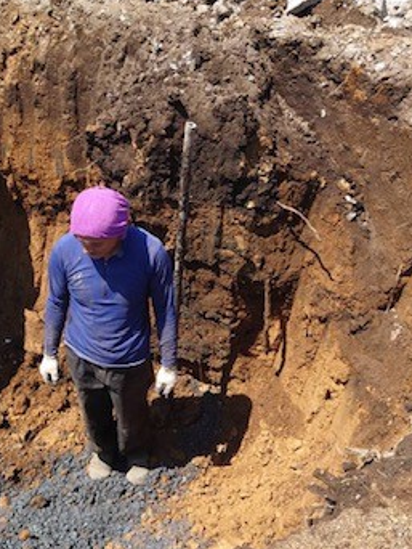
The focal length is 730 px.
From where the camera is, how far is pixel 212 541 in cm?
436

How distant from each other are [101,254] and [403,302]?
6.98 ft

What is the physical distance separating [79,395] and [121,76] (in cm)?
213

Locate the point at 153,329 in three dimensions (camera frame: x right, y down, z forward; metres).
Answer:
(-0.40, 0.42, 5.49)

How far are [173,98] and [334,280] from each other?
5.30 ft

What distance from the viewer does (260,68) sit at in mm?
4905

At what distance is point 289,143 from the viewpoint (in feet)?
16.2

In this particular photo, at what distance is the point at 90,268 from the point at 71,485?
1792mm

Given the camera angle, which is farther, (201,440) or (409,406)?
(201,440)

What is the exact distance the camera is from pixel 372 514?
3602 mm

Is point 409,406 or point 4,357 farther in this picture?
point 4,357

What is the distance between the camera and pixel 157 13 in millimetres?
5009

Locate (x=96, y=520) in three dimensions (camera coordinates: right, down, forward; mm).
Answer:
(-711, 1607, 4646)

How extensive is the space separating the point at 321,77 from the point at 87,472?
308 centimetres

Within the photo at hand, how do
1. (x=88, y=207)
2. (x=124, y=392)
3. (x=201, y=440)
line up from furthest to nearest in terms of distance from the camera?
(x=201, y=440) > (x=124, y=392) > (x=88, y=207)

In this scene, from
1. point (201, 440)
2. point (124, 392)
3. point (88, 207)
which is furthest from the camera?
point (201, 440)

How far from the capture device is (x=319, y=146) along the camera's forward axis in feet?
16.2

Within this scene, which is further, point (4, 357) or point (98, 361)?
point (4, 357)

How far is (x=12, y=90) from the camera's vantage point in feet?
16.6

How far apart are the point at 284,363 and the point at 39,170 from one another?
228 centimetres

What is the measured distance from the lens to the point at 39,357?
18.0 feet

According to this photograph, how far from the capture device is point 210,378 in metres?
5.49

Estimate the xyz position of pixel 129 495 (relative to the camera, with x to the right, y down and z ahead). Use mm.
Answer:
(-519, 1489, 4824)
